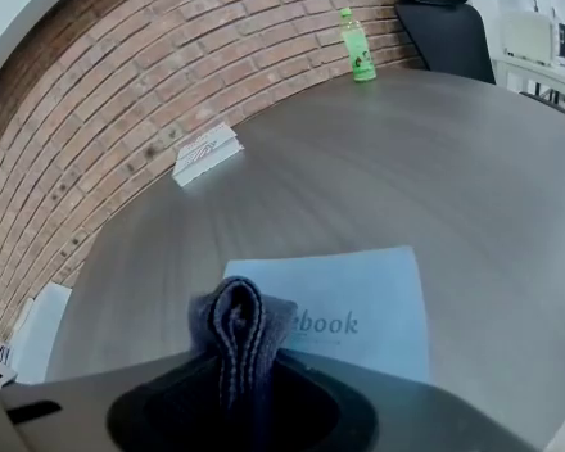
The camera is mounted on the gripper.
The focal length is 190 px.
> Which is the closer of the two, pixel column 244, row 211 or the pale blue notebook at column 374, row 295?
pale blue notebook at column 374, row 295
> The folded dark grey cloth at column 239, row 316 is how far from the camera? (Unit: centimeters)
9.1
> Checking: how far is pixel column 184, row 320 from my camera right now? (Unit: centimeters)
15.4
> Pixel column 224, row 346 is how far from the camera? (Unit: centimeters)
8.2
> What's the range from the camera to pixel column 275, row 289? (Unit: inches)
5.5
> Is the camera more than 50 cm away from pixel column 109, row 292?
no
